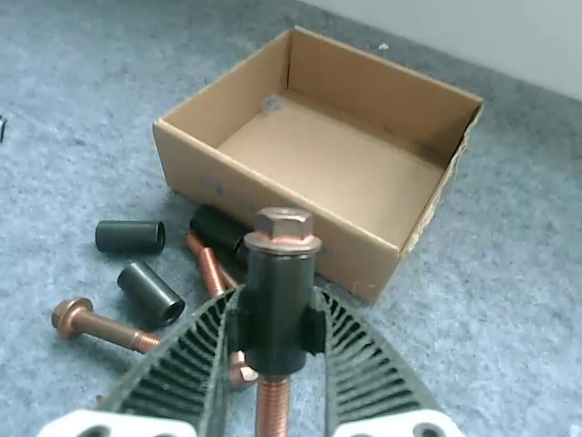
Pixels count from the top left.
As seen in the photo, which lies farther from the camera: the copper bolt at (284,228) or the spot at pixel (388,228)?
spot at pixel (388,228)
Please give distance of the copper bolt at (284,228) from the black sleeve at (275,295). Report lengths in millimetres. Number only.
18
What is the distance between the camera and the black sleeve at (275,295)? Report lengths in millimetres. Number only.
109
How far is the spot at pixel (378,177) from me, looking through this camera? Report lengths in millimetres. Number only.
293
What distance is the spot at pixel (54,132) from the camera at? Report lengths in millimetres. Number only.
296
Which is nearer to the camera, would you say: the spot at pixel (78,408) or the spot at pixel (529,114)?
spot at pixel (78,408)
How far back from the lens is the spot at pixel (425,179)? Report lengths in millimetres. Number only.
297
